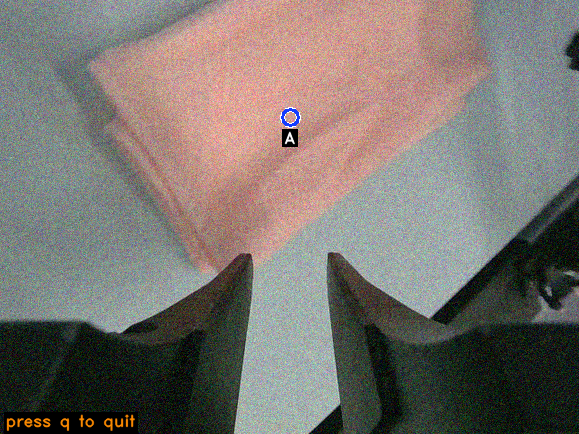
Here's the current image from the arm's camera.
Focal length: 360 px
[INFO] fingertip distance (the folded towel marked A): 4.1 in
